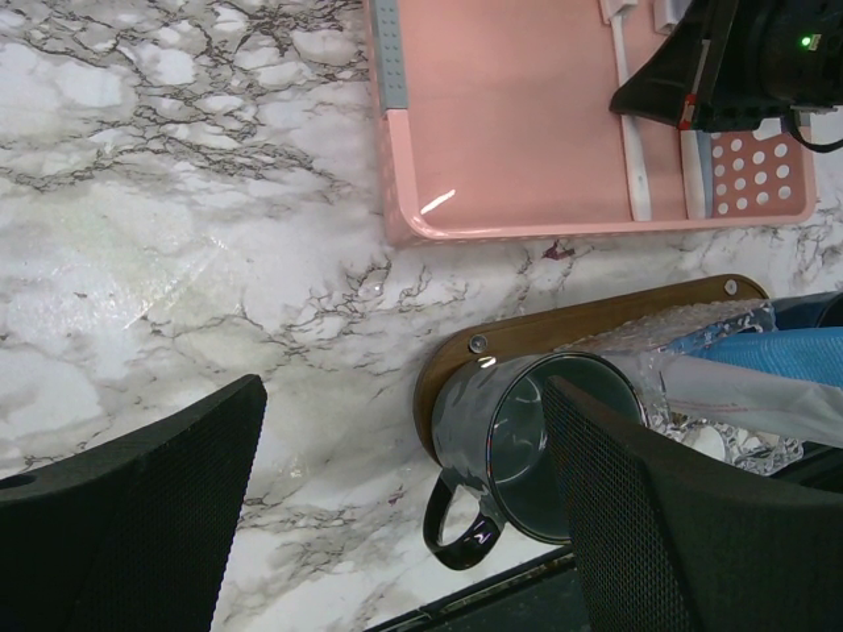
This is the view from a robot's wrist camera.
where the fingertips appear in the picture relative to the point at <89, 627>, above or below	Above.
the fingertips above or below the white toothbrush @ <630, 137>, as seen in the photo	Below.
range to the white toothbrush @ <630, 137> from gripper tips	33 centimeters.
